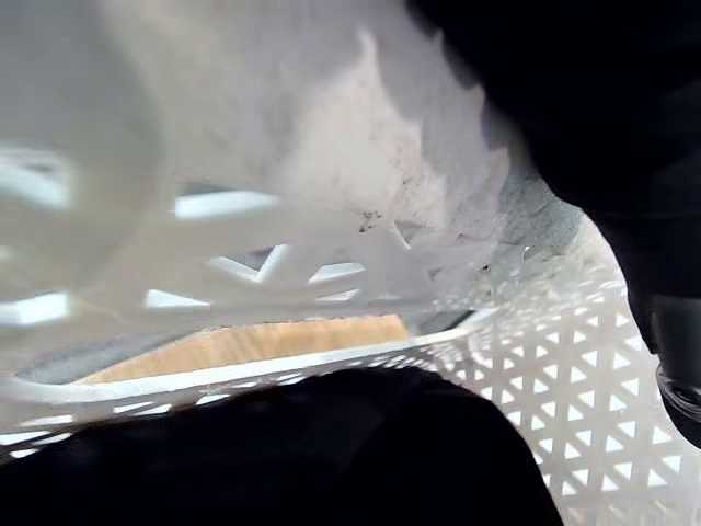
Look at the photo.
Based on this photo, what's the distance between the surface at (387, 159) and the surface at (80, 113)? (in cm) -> 5
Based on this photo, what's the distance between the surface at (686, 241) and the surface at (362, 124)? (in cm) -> 6
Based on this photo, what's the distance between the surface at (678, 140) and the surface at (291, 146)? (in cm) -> 7
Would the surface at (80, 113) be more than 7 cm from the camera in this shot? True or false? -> False.
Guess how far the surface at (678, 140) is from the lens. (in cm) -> 6
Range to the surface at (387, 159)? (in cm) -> 8
